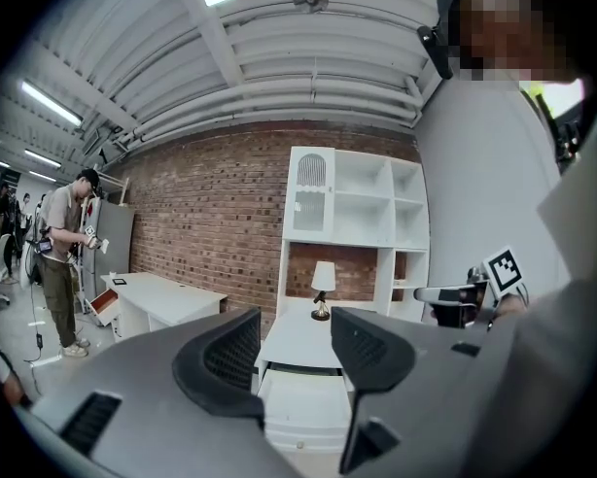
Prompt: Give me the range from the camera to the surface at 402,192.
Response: About 1.110 metres.

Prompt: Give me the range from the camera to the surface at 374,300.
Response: About 1.026 metres.

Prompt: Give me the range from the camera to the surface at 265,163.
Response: About 1.300 metres.

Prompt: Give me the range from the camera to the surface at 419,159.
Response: About 1.209 metres.

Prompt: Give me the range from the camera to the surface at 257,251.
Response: About 1.235 metres.

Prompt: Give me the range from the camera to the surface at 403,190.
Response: About 1.105 metres.

